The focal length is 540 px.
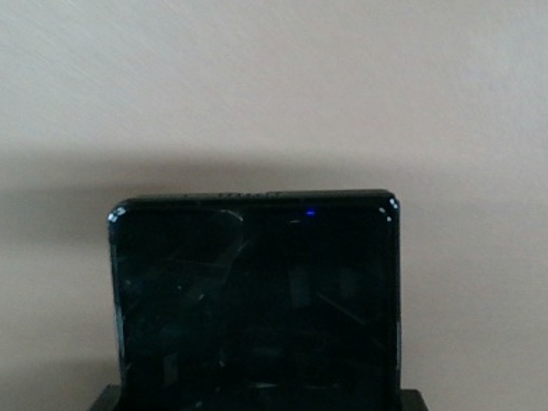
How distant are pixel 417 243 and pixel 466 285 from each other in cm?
3.1

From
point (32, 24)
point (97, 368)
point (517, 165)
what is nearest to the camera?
point (32, 24)

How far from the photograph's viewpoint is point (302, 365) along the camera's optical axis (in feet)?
0.429

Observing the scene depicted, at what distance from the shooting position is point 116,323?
13.5 centimetres

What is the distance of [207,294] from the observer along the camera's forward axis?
0.426ft

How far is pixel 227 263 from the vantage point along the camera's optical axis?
12.8cm

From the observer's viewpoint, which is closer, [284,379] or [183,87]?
[284,379]

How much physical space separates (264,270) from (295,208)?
16 mm

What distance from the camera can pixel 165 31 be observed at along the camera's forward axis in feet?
0.570

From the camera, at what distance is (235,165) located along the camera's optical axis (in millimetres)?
187

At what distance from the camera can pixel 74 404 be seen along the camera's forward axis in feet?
0.626

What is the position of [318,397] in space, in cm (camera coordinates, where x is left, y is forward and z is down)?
(-1.1, 13.2, 4.7)

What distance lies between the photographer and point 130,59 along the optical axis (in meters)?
0.173

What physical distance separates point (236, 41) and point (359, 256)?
0.091 m

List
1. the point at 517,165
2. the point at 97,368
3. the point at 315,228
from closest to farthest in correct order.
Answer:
the point at 315,228 → the point at 97,368 → the point at 517,165

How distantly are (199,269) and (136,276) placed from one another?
0.051 feet

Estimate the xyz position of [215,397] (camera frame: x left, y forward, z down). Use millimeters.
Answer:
(14, 135, 48)

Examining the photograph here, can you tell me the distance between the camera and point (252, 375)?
5.22 inches

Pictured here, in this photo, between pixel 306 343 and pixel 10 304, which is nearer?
pixel 306 343

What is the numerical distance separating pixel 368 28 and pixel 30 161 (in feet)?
0.396

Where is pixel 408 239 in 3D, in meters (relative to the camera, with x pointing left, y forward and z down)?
(-0.052, 0.208, 0.013)

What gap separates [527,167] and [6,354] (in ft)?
0.670
